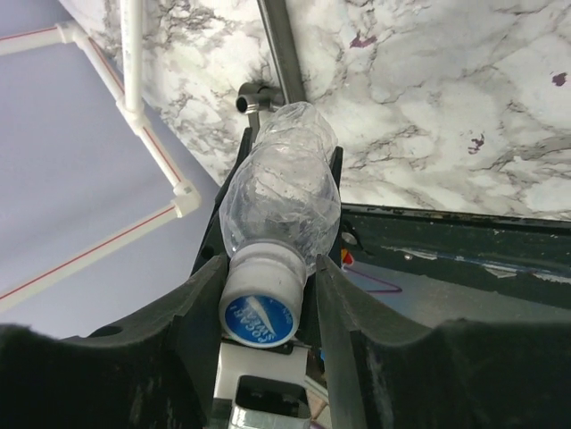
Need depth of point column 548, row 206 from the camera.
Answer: 0.308m.
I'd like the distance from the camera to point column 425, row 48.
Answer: 0.268m.
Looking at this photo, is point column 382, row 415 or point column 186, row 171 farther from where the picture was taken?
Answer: Point column 186, row 171.
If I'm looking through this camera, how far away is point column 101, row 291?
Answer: 0.688m.
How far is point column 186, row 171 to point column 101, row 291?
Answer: 0.299m.
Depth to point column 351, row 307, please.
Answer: 0.090m.
